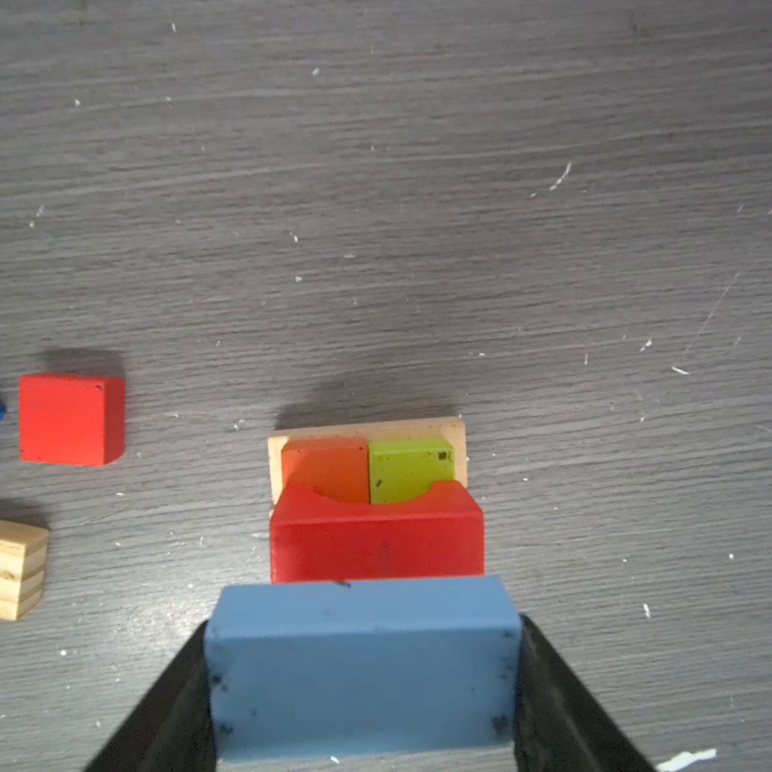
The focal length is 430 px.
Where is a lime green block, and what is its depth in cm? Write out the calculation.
Position in the image: (411, 468)
Edges: (369, 473), (454, 468)
Size in the image = √((454 − 369)² + (473 − 468)²) = 85 px
Actual size ≈ 2.9 cm
Depth = focal length × actual size / size in the image = 430 × 2.9 / 85 = 14.7 cm
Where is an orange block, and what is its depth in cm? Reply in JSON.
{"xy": [324, 468], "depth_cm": 14.6}
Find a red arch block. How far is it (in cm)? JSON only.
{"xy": [376, 541], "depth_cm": 11.8}
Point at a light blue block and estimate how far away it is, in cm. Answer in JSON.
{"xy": [361, 642], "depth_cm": 7.1}
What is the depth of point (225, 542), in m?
0.18
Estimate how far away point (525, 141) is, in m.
0.17
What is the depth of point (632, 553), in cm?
18.3
